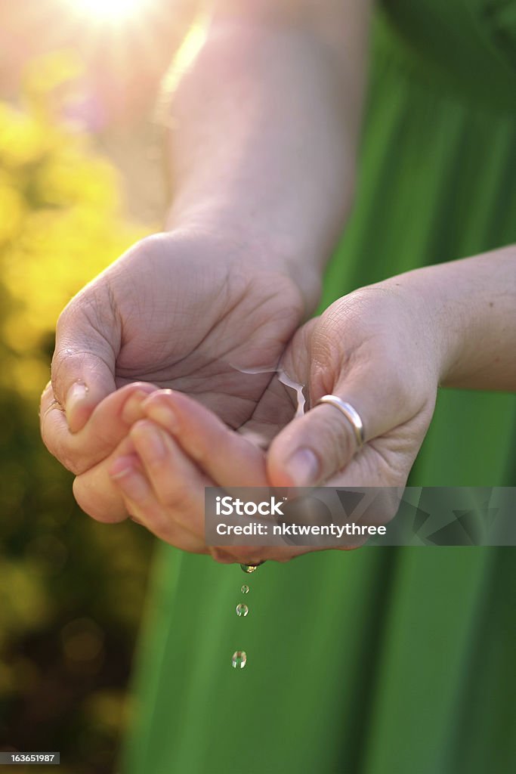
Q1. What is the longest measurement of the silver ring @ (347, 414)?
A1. 1.9 cm

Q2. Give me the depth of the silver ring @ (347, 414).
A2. 42.2 cm

